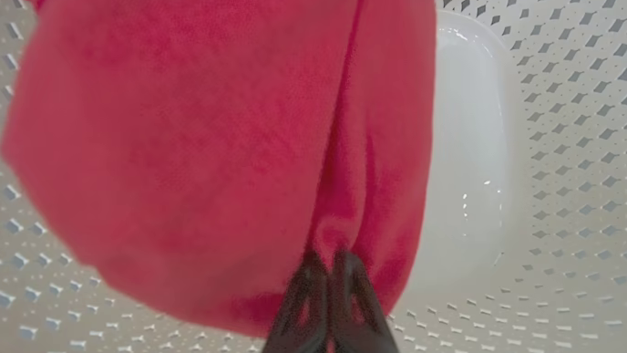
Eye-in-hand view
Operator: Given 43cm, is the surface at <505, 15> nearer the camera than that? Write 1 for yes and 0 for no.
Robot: 1
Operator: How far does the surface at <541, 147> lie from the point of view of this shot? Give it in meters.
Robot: approx. 0.228m
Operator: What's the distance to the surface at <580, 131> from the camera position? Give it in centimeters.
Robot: approx. 20.6cm
